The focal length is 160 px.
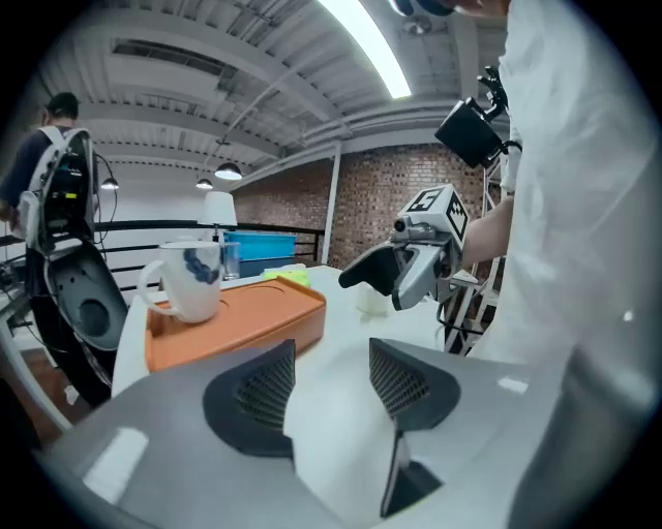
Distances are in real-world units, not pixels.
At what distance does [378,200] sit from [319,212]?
44.51 inches

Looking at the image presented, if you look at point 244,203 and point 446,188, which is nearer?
point 446,188

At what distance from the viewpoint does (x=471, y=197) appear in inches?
57.80

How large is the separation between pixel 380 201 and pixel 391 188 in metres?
0.26

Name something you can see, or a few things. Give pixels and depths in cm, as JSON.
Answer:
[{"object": "tray", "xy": [239, 320], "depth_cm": 17.4}]

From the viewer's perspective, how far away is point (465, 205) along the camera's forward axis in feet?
4.98

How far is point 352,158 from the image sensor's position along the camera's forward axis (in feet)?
7.75

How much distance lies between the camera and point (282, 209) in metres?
3.42

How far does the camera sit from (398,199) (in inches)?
79.02

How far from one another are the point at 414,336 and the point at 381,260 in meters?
0.19

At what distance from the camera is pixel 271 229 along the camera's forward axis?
1889mm

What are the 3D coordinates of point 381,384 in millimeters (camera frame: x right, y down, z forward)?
(31, 76, 80)

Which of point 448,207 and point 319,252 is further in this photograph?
point 319,252

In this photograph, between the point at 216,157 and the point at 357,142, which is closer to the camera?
the point at 357,142

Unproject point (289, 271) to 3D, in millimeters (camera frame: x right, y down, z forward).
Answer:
(-124, 26, 456)

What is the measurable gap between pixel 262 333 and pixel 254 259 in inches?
30.21

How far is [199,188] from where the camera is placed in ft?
12.48

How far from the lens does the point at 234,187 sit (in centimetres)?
471.1
